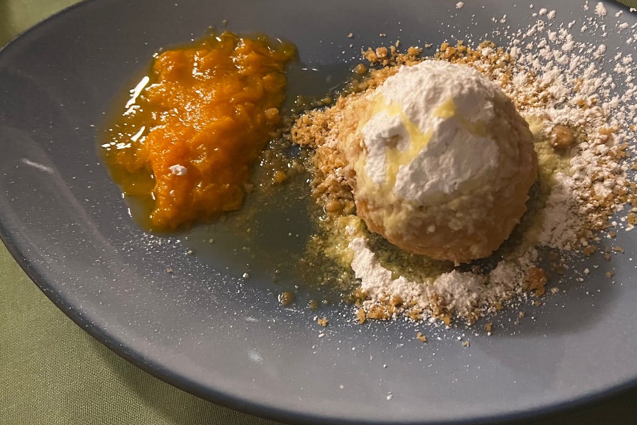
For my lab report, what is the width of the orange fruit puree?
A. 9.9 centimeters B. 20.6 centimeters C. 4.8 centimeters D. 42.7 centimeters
C. 4.8 centimeters
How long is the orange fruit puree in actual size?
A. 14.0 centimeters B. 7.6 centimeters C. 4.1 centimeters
B. 7.6 centimeters
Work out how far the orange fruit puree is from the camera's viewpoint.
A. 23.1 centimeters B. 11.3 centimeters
A. 23.1 centimeters
